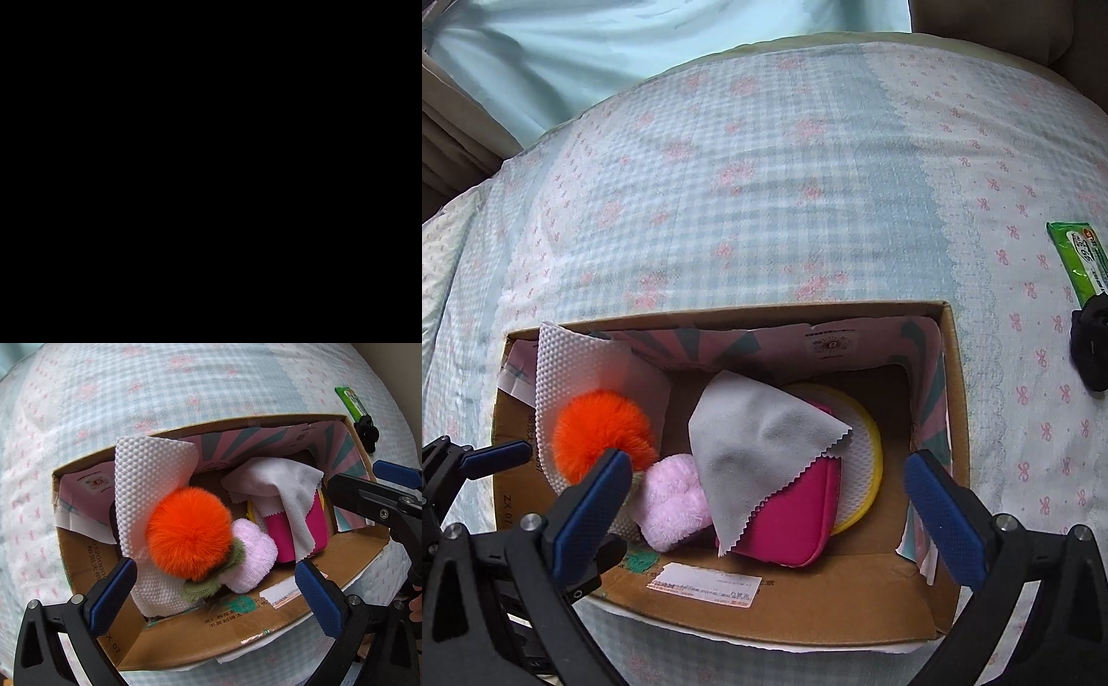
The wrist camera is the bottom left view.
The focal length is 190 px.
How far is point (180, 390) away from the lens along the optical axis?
0.786 feet

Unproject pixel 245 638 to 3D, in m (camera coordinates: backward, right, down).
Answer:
(-0.121, 0.026, 0.097)

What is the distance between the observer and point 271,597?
6.38 inches

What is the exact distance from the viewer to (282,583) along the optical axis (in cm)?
17.8

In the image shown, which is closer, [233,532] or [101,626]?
[101,626]

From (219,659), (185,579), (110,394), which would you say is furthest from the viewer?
(110,394)

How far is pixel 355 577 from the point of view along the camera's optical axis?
0.14 meters

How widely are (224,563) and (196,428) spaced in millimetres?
110

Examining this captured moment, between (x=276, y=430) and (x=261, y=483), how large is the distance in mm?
54

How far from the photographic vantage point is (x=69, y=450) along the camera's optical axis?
210 mm

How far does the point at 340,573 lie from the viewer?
0.490 ft

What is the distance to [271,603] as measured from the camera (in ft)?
0.51

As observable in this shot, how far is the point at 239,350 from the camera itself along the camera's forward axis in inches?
10.33

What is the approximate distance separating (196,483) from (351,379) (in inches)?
21.02

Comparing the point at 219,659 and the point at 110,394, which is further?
the point at 110,394

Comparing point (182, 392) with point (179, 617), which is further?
point (182, 392)

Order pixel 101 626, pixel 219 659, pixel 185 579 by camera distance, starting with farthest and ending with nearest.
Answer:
pixel 185 579
pixel 219 659
pixel 101 626

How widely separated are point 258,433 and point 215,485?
8.9cm

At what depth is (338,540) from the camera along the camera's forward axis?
21.3 cm

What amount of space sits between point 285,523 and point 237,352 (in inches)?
13.22

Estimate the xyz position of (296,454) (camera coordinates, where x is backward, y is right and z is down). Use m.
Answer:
(-0.244, 0.124, -0.088)

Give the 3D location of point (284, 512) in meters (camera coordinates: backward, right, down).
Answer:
(-0.179, 0.073, -0.002)

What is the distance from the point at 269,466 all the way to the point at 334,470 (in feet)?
0.41
